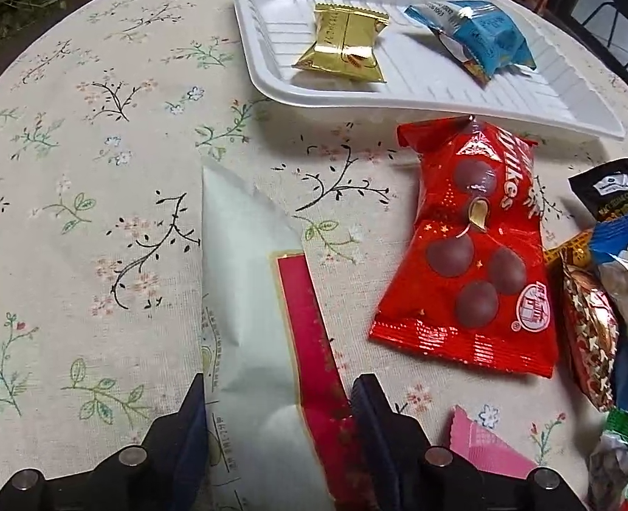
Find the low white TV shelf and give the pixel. Not in frame.
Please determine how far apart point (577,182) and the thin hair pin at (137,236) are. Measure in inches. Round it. Thin hair pin not found.
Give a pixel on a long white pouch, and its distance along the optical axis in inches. (254,338), 4in
